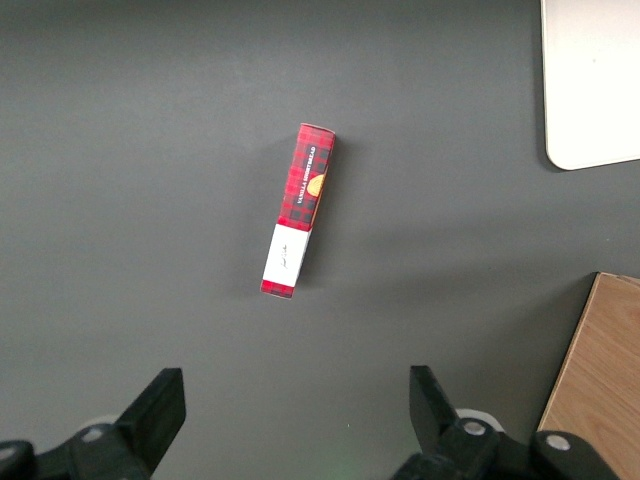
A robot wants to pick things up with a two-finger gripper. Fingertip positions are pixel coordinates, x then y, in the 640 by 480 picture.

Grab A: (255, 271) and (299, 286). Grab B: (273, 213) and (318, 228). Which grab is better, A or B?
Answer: B

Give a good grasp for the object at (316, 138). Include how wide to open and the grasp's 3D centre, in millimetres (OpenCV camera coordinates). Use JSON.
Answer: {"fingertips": [[275, 205], [322, 218]], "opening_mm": 63, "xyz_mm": [-30, -43, 497]}

